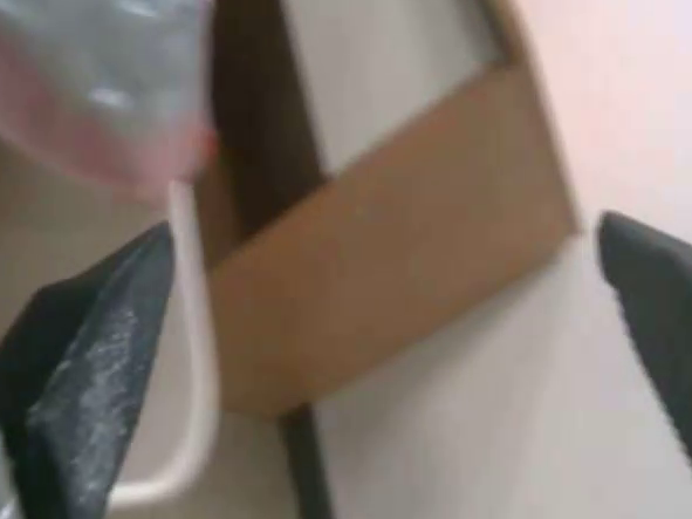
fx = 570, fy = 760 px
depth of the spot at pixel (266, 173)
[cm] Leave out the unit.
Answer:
86.2
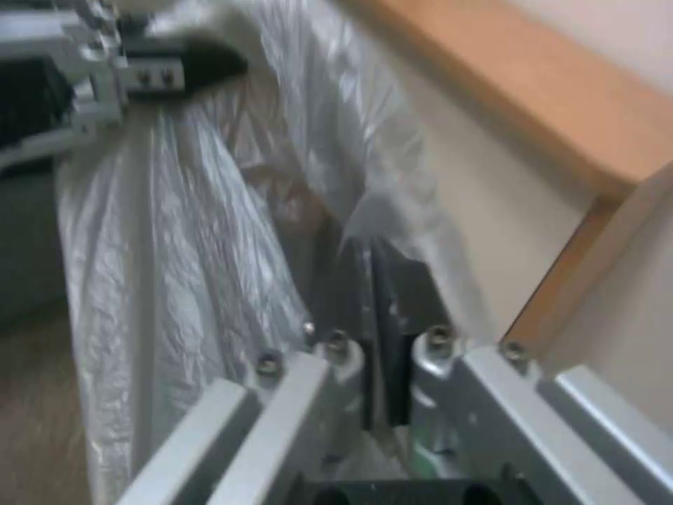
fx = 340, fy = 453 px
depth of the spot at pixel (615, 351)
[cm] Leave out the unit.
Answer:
37.0
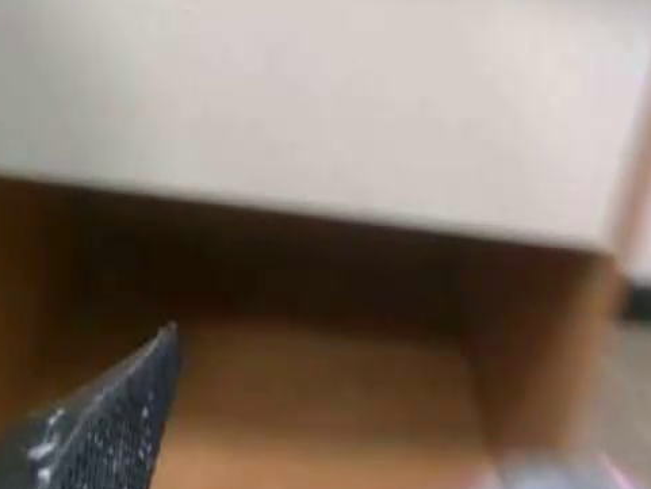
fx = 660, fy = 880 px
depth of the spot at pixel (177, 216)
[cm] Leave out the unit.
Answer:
69.4
